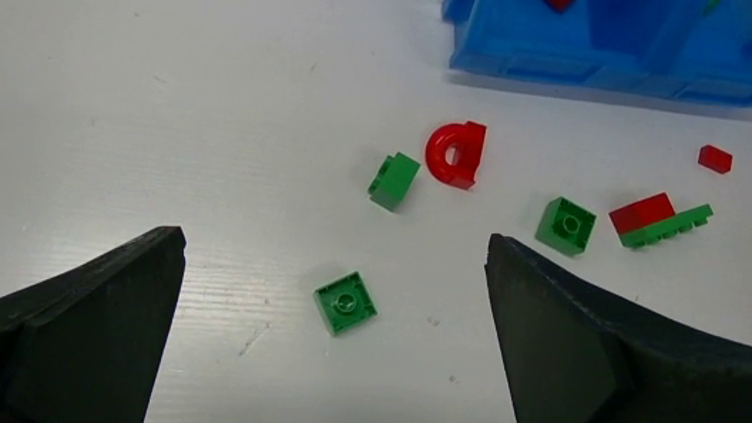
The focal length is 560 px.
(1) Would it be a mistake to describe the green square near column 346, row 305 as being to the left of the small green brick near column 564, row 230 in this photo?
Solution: No
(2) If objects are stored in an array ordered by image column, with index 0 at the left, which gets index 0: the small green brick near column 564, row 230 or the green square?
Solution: The green square
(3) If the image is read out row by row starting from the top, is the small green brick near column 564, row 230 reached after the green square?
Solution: No
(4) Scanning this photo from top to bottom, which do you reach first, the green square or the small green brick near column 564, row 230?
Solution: The small green brick
